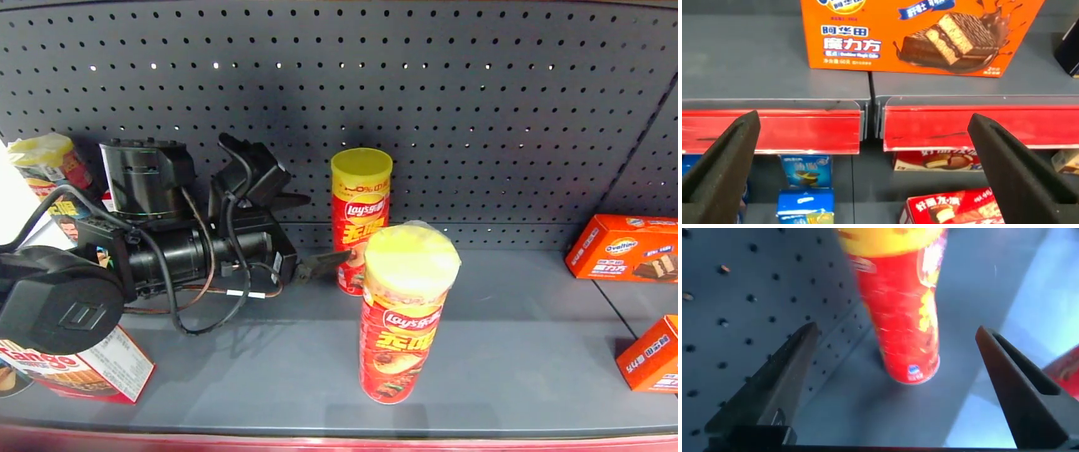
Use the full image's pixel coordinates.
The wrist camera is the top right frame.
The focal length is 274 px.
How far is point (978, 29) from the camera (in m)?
0.207
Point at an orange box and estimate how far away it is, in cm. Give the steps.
Pixel: (914, 25)
Opposite edges: (804, 28), (1029, 28)
Span in the image = 1029 - 804 = 225 px
Physical span ≈ 17.1 cm
Depth = focal length * physical span / span in the image = 274 * 17.1 / 225 = 20.8 cm
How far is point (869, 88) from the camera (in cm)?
23.5
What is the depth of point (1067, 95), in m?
0.229
